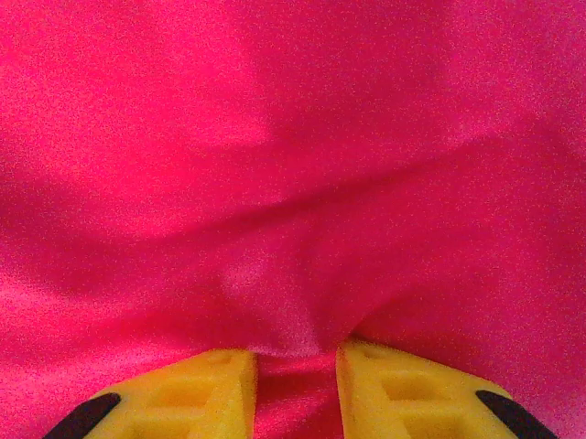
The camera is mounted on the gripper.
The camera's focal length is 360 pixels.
(1) Guess how far the point at (345, 97) is from the lens.
Solution: 6.9 centimetres
(2) I'd like the distance from the camera to the point at (189, 358).
Solution: 8.0 centimetres
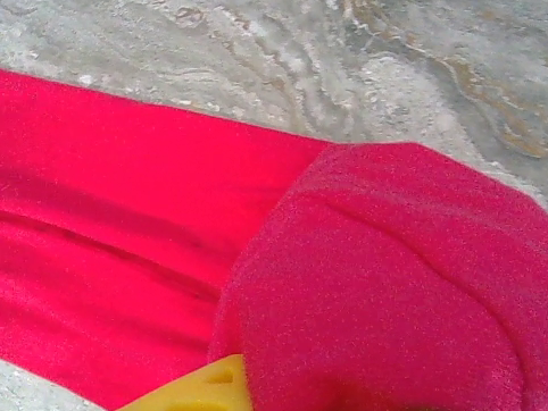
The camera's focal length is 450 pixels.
(3) Guess how far the point at (450, 28) is from the lens.
Solution: 29.1 centimetres
(4) I'd like the distance from the camera to the point at (200, 144).
Solution: 30.5 centimetres
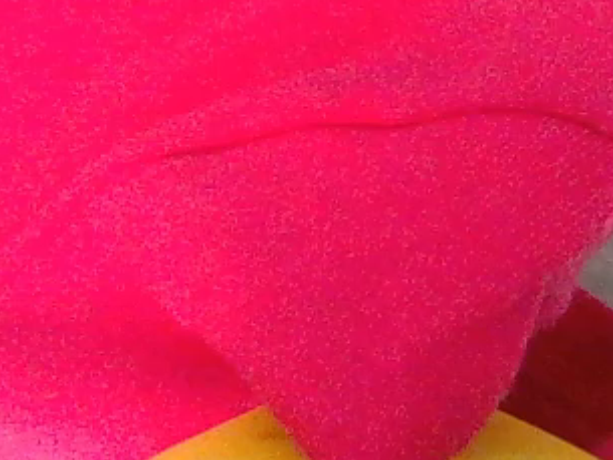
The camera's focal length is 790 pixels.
(5) Guess how far the point at (43, 450) is from the lens.
Solution: 18.3 centimetres
(6) I'd like the distance from the camera to the point at (79, 442).
Solution: 17.7 centimetres
